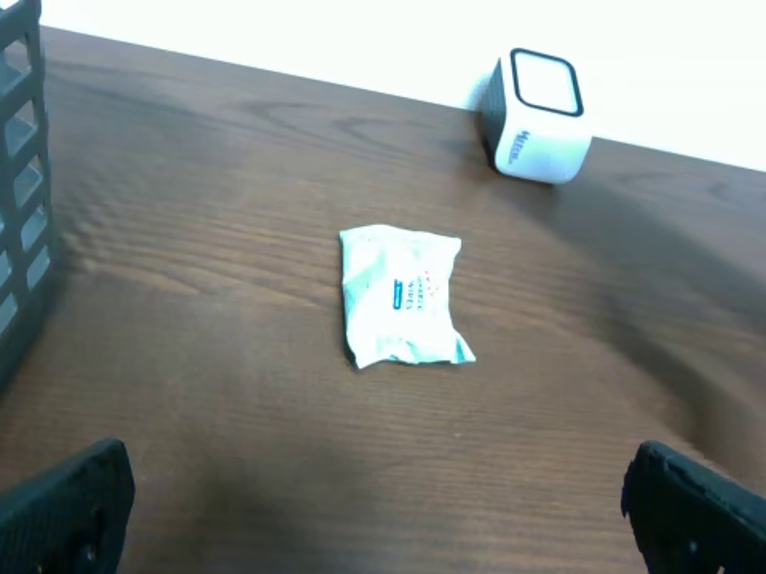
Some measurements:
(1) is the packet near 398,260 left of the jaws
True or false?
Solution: False.
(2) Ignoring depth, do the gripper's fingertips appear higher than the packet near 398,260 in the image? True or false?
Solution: False.
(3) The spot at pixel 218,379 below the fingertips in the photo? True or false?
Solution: False.
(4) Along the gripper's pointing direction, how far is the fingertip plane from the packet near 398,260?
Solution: 8.8 inches.
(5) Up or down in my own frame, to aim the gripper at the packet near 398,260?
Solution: Down.
